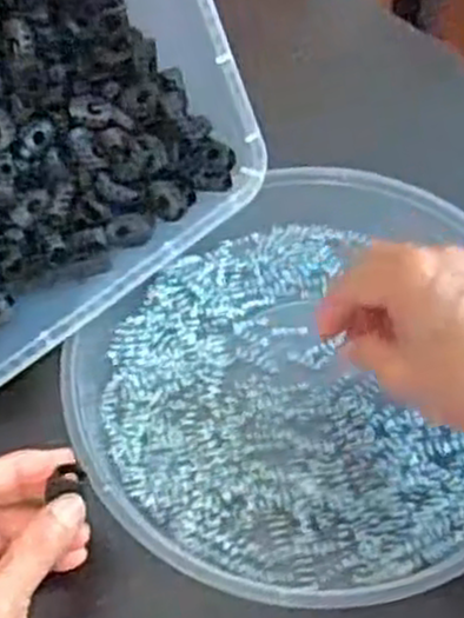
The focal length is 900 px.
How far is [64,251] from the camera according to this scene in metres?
0.46

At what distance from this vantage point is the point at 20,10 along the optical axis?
18.14 inches

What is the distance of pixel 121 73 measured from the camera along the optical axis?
1.548ft

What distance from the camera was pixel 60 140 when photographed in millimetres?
474

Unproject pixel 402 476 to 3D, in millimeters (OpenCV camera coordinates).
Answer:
(81, 80, 422)

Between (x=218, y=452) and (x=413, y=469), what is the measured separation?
9.4 cm

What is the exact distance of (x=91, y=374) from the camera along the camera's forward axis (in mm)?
456

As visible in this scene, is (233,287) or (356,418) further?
(233,287)

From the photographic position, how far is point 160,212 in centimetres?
47.0

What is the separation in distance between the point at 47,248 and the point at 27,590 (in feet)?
0.57

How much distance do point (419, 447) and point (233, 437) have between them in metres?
0.09

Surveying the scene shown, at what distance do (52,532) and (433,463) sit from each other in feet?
0.59

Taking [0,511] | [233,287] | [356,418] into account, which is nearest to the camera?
[0,511]

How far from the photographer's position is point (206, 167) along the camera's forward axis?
1.554 feet

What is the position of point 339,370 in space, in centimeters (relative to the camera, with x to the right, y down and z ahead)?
(5.5, 3.1, 45.6)

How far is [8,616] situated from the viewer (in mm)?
339

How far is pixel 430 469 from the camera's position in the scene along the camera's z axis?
42.3cm

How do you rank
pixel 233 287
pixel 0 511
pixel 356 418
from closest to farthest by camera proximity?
pixel 0 511
pixel 356 418
pixel 233 287

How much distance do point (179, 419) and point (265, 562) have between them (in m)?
0.08

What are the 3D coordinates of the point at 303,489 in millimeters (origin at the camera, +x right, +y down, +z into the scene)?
(34, 85, 419)

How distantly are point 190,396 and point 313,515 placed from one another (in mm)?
87

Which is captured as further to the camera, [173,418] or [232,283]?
[232,283]

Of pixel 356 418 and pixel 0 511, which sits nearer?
pixel 0 511
